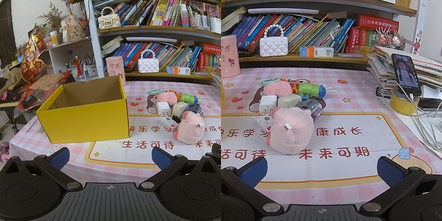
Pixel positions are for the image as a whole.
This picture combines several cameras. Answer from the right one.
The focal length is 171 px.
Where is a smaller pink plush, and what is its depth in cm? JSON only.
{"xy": [277, 89], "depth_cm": 43.2}
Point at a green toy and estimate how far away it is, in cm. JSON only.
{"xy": [311, 90], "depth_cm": 45.5}
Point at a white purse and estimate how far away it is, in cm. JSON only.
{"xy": [273, 44], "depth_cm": 65.7}
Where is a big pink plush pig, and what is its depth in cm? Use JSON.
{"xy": [291, 133], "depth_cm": 26.4}
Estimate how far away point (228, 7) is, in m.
0.613
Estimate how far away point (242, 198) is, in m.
0.061
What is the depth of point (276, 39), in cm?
65.1
